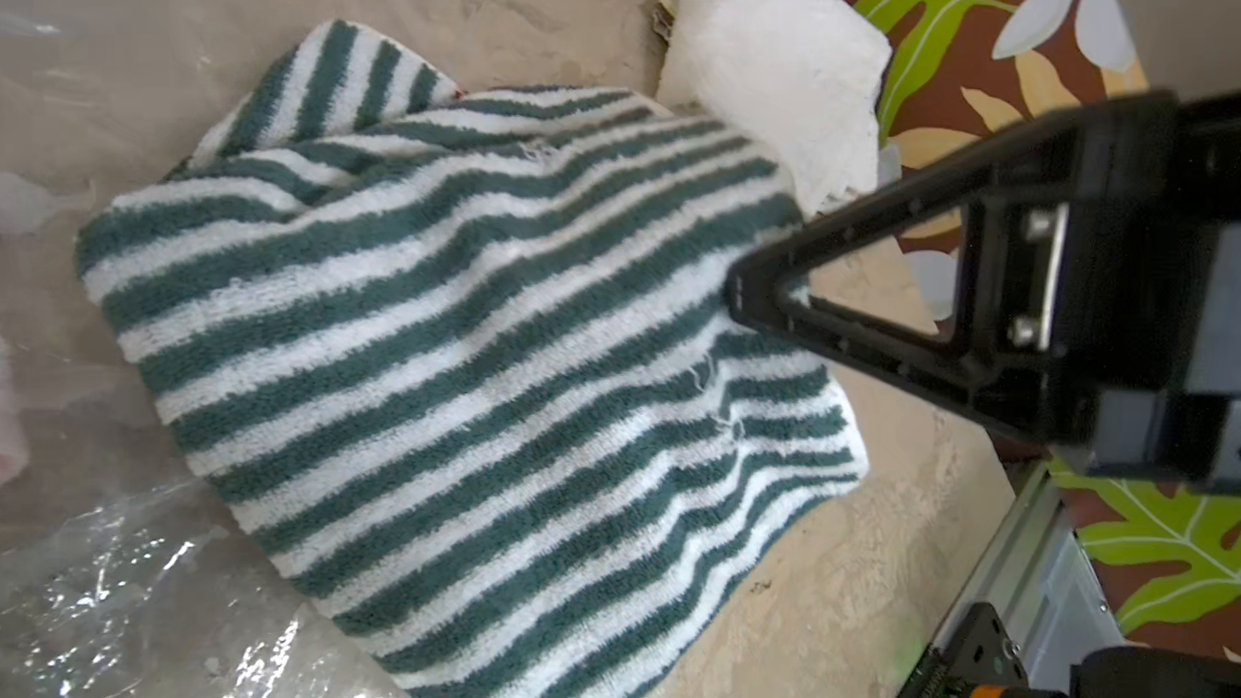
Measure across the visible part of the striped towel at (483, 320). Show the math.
Actual span ≈ 23.2 cm
Edges: (259, 85), (735, 585)
Span in the image = sqrt((735 - 259)^2 + (585 - 85)^2) = 690 px
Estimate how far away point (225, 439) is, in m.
0.147
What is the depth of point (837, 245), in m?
0.141
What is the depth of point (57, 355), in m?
0.182
